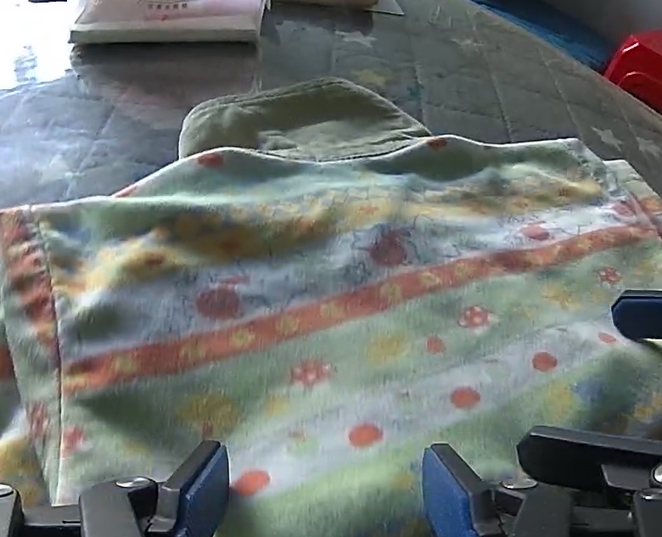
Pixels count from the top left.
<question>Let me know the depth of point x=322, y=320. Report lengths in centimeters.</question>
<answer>Point x=322, y=320 sits about 20.5 cm away.</answer>
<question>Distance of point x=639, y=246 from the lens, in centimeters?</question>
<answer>The camera is 27.2 cm from point x=639, y=246.</answer>
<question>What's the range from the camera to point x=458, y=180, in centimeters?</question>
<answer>Point x=458, y=180 sits about 28.3 cm away.</answer>
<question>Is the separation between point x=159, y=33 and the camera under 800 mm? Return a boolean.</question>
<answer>true</answer>
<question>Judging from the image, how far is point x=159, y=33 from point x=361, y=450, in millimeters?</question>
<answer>approx 290 mm</answer>
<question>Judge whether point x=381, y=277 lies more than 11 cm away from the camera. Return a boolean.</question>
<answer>true</answer>
